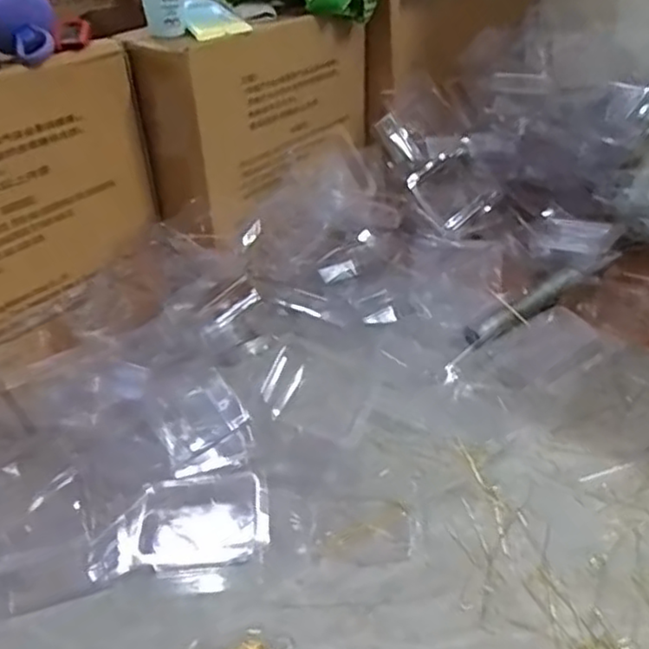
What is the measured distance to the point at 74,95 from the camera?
0.584 m

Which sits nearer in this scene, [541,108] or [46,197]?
[46,197]

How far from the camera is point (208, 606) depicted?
44.2 centimetres

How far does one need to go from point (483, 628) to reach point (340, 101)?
0.585 metres

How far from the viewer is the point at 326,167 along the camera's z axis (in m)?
0.800

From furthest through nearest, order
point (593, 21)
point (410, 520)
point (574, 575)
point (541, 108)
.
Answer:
1. point (593, 21)
2. point (541, 108)
3. point (410, 520)
4. point (574, 575)

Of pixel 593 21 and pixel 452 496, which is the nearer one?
pixel 452 496

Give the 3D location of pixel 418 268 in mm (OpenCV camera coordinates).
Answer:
(98, -59, 713)

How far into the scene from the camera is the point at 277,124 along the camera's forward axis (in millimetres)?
711

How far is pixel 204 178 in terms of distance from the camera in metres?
0.660

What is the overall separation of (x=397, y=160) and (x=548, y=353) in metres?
0.306

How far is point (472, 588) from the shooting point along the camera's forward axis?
0.445 m

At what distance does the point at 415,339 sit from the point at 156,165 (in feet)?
0.964

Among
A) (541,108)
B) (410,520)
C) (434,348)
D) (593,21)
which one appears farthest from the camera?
(593,21)

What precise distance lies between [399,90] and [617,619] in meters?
0.620

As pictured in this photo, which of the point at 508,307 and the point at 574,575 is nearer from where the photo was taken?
the point at 574,575

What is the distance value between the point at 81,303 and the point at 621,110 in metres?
0.649

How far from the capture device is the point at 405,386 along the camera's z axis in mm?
591

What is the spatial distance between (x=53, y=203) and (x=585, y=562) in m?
0.509

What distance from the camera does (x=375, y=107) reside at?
32.89 inches

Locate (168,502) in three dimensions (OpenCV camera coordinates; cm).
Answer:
(-11.2, 12.7, 50.3)

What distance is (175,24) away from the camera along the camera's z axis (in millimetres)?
639

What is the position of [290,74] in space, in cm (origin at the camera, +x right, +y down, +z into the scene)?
(-3.5, -26.1, 70.8)
